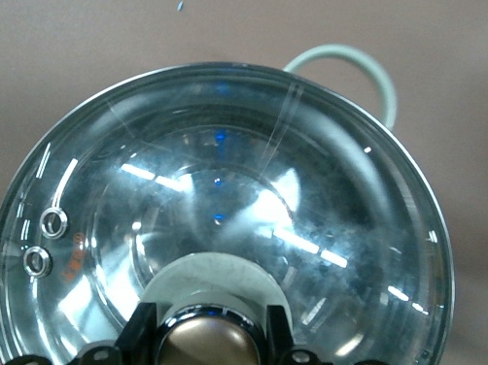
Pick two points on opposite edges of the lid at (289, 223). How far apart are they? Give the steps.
Actual size ~ 22.3 cm
Endpoints: (2, 206), (445, 233)
Size in pixels = sqrt((445 - 2)**2 + (233 - 206)**2) = 444 px
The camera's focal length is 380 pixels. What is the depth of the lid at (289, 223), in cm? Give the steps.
Distance from the camera = focal length * actual size / size in pixels = 380 * 22.3 / 444 = 19.1 cm
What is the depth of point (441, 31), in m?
0.317
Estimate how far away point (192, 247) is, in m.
0.205
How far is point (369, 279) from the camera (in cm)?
20.1
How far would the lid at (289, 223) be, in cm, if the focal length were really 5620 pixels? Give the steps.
Distance from the camera = focal length * actual size / size in pixels = 5620 * 22.3 / 444 = 282.3 cm
